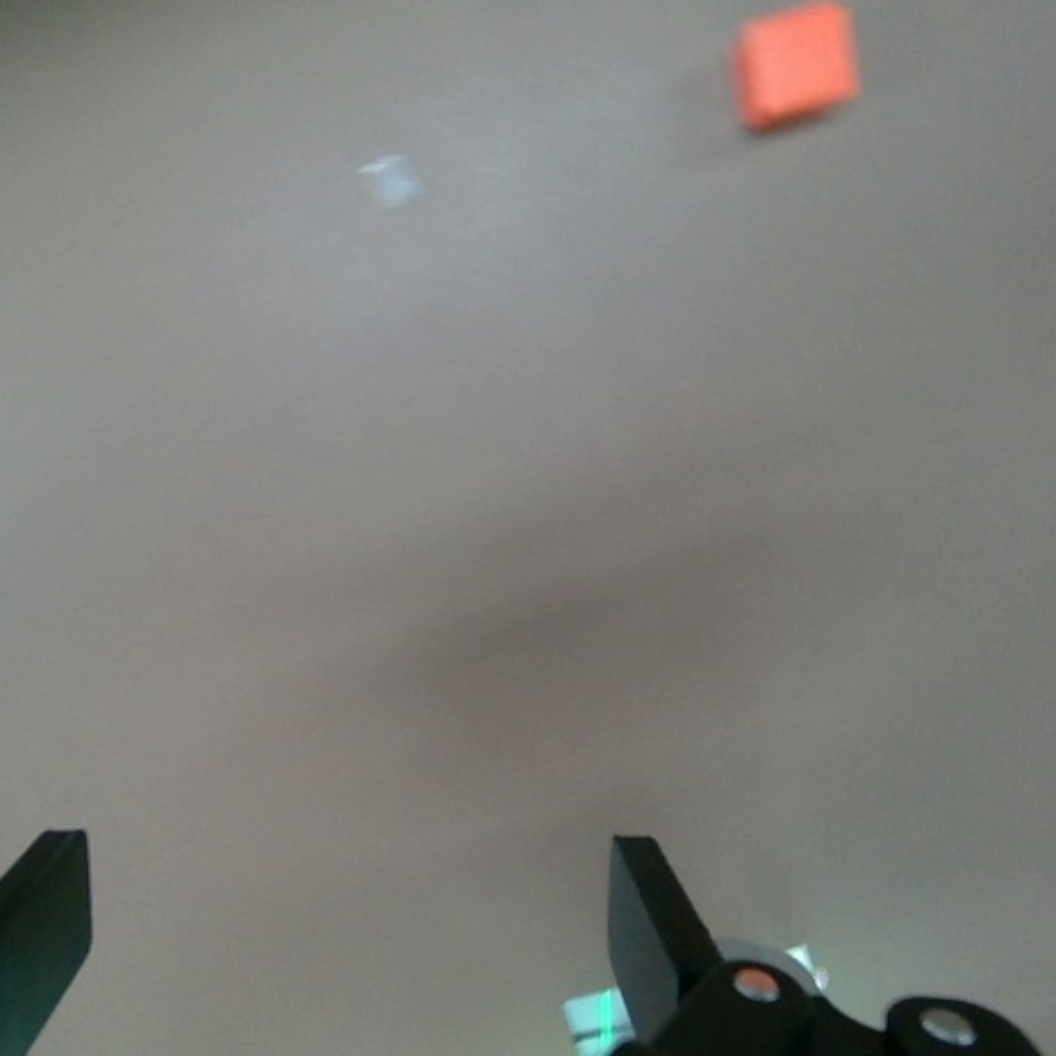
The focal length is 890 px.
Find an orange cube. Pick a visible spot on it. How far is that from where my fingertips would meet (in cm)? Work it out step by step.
Where the fingertips would meet: pixel (354, 853), depth: about 16.4 cm
Orange cube: pixel (795, 60), depth: about 48.8 cm
Forward = object depth - fingertip depth = 48.8 - 16.4 = 32.4 cm
Right of the fingertips: about 22.6 cm
Down from the fingertips: about -31.9 cm
Total distance = sqrt(forward^2 + right^2 + down^2) = sqrt(32.4^2 + 22.6^2 + (-31.9)^2) = 50.8 cm
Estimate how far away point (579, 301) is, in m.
0.582
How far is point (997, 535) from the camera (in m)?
0.587
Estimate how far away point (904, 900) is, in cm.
65.8
